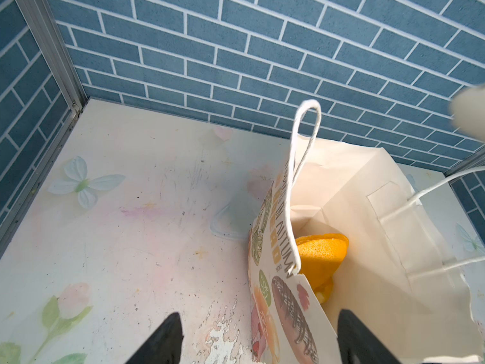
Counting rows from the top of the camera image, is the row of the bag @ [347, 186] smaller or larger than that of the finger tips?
The row number is smaller for the bag @ [347, 186].
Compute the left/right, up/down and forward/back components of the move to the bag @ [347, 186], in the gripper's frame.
You'd move 4.7 inches to the right, 1.2 inches down and 7.7 inches forward.
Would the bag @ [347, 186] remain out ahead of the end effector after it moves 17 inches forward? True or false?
False
